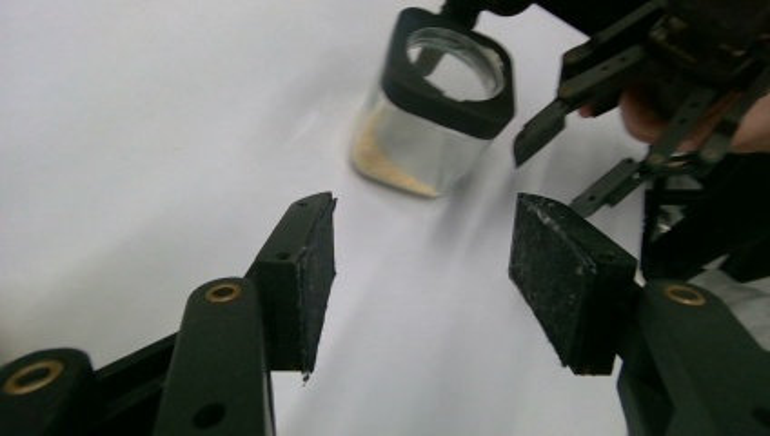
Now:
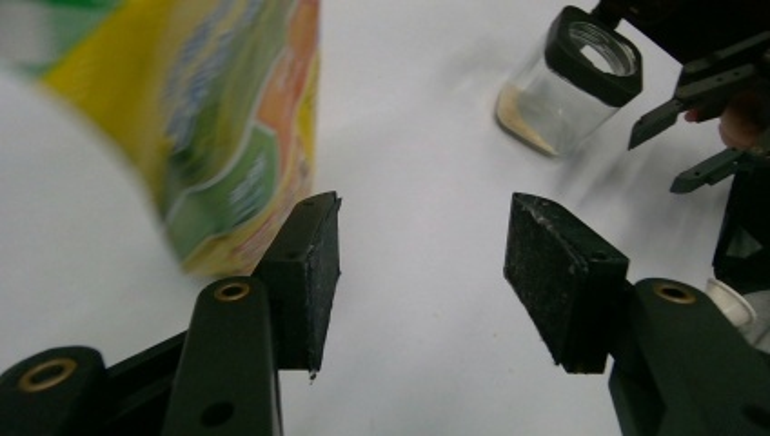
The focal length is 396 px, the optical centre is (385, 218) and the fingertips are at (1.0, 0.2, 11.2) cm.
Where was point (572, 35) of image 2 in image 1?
[420, 47]
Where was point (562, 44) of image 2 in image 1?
[399, 76]
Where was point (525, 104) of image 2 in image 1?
[388, 139]
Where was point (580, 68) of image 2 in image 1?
[428, 103]
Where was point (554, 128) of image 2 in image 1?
[430, 160]
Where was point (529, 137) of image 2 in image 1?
[398, 181]
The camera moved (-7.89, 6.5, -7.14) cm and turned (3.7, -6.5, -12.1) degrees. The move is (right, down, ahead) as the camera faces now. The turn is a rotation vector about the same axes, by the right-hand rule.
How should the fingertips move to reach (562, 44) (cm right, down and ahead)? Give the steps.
Same point in image 1: (399, 76)
Lens distortion: small
Without the rotation = (399, 76) rotated by (-3.7, 6.5, 12.1) degrees = (470, 113)
Disparity in x = 470 − 562 = -92 px
Pixels from centre = 470 − 385 = 85 px
Depth = (focal length × move right − pixels from centre × move ahead) / disparity = (396 × (-7.89) − 85 × (-7.14)) / (-92) = (-3124.44 − (-606.9)) / (-92) = -2517.54 / (-92) = 27.4 cm
Right of the camera = (x − centre x) × depth / focal length = (562 − 385) × 27.4 / 396 = 12.2 cm
Down from the camera = (y − centre y) × depth / focal length = (44 − 218) × 27.4 / 396 = -12.0 cm
Offset = (right, down, depth) − fingertips = (12.2, -12.0, 27.4) − (1.0, 0.2, 11.2) = (11.2, -12.2, 16.2) cm
Would the fingertips close on that exact spot? no
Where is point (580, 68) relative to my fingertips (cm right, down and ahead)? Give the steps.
Same point in image 1: (428, 103)
Lens distortion: small
Without the rotation = (428, 103) rotated by (-3.7, 6.5, 12.1) degrees = (494, 144)
Disparity in x = 494 − 580 = -86 px
Pixels from centre = 494 − 385 = 109 px
Depth = (focal length × move right − pixels from centre × move ahead) / disparity = (396 × (-7.89) − 109 × (-7.14)) / (-86) = (-3124.44 − (-778.26)) / (-86) = -2346.18 / (-86) = 27.3 cm
Right of the camera = (x − centre x) × depth / focal length = (580 − 385) × 27.3 / 396 = 13.4 cm
Down from the camera = (y − centre y) × depth / focal length = (68 − 218) × 27.3 / 396 = -10.3 cm
Offset = (right, down, depth) − fingertips = (13.4, -10.3, 27.3) − (1.0, 0.2, 11.2) = (12.4, -10.5, 16.1) cm
Would the fingertips close on that exact spot? no
